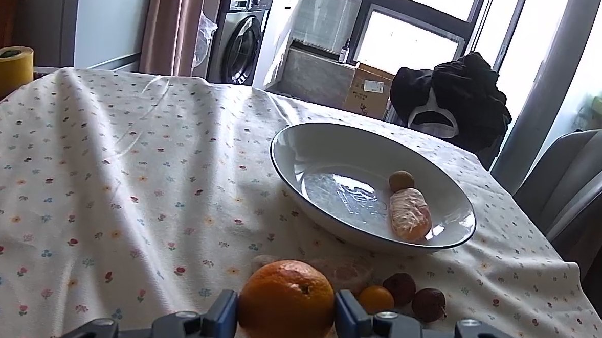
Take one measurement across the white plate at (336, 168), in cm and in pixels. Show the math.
Actual size ≈ 19.5 cm
Opposite edges: (271, 143), (468, 238)
Size in the image = sqrt((468 - 271)^2 + (238 - 143)^2) = 219 px
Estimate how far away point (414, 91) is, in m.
1.218
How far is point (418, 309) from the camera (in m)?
0.252
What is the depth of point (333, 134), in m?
0.411
